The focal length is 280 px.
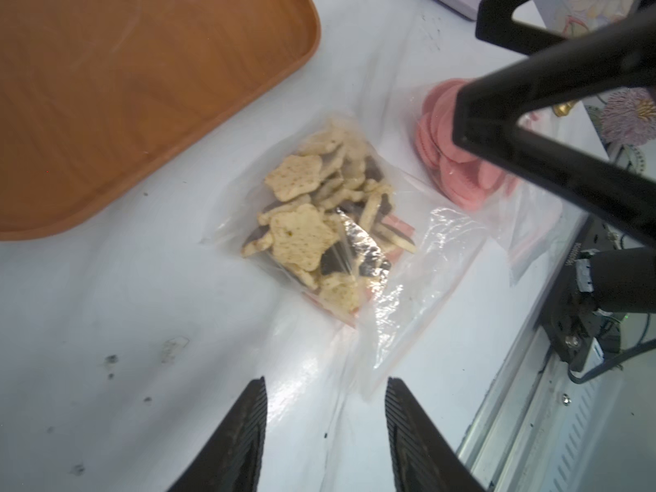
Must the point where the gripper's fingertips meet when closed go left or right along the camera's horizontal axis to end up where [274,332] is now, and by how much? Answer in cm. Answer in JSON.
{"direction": "left", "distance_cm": 3.0}

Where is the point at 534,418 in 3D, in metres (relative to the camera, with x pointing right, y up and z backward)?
(0.182, -0.142, -0.246)

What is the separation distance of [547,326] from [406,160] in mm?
210

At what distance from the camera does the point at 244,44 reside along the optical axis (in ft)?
0.55

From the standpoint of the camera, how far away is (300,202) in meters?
0.14

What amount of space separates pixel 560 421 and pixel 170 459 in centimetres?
32.5

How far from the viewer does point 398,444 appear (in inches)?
3.34

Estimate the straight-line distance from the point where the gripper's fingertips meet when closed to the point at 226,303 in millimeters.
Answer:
76

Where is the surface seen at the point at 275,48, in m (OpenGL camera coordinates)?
(-0.034, 0.121, -0.178)

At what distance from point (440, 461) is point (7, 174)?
0.590 feet

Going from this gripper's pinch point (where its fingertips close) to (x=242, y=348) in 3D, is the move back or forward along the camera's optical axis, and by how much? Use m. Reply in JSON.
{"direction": "forward", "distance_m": 0.050}

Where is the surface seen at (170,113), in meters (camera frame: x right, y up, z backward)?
(-0.083, 0.066, -0.144)

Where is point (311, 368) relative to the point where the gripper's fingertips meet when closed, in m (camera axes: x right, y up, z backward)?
(-0.010, -0.018, -0.065)

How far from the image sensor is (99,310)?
0.400 feet

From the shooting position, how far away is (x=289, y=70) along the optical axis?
17.0cm

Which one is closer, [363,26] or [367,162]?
[367,162]

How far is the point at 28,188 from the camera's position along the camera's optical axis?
0.12 metres

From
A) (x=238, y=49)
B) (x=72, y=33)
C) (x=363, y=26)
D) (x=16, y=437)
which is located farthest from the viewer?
(x=363, y=26)

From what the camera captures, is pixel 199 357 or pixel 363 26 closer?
pixel 199 357

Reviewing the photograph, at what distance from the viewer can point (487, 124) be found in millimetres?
66

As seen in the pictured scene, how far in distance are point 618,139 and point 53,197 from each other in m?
0.71

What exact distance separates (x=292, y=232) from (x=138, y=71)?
0.11 meters

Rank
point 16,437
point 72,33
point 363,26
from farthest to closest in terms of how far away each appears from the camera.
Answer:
point 363,26
point 72,33
point 16,437

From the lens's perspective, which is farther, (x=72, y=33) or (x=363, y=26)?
(x=363, y=26)

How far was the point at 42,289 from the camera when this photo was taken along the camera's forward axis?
11.5cm

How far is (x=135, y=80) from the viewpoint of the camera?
13.9cm
